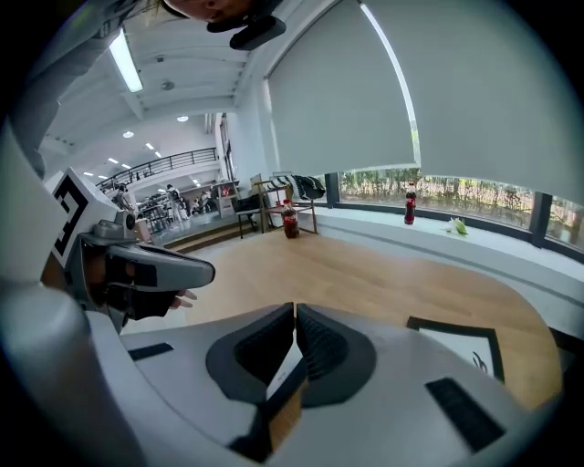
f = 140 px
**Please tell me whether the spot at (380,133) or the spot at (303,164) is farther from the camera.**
the spot at (303,164)

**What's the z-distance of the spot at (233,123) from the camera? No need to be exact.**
2.7 m

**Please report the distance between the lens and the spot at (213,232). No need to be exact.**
2.4 m

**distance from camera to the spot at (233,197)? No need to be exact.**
3.0 m

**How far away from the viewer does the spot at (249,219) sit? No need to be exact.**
2.6 m

